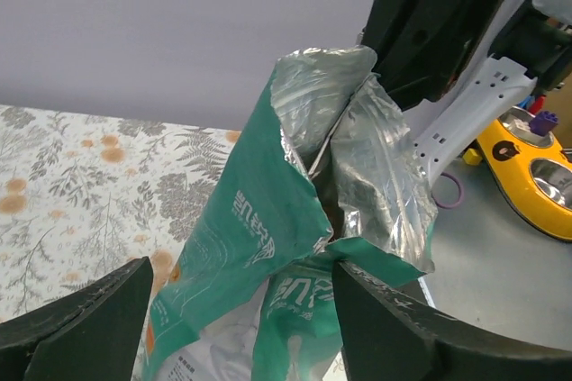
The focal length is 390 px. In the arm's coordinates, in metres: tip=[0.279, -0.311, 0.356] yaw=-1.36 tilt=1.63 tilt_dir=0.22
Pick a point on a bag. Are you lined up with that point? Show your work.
Bag: at (245, 340)
Spot straight below the gripper: (240, 268)
Error right in the picture ~ 0.008 m
Error up in the picture ~ -0.011 m
Picture right, in the arm's axes = (cos(yaw), sin(yaw)) = (cos(-1.36), sin(-1.36)) = (0.209, -0.978)
Picture up, in the arm's axes = (-sin(yaw), cos(yaw)) = (0.978, 0.209)
Move = error right * picture right + error up * picture up = 0.008 * (0.209, -0.978) + (-0.011) * (0.978, 0.209) = (-0.009, -0.010) m
Goal = tip + move = (0.279, -0.311) + (-0.009, -0.010) = (0.270, -0.321) m
Length of the move = sqrt((-0.009)**2 + (-0.010)**2) = 0.013 m
Lined up (within 0.02 m)? 0.013 < 0.02, so yes
